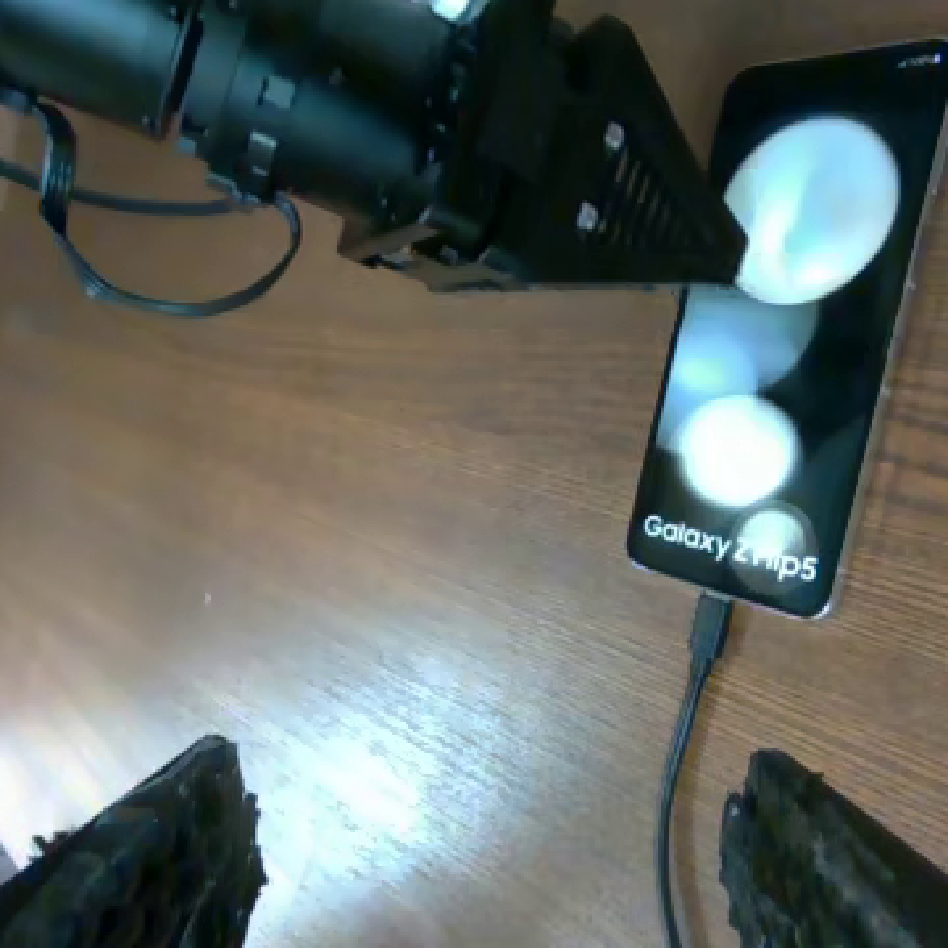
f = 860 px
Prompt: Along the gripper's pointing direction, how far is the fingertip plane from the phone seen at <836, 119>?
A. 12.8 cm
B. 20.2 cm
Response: B. 20.2 cm

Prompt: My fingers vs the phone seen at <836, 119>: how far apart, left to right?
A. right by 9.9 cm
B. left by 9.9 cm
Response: A. right by 9.9 cm

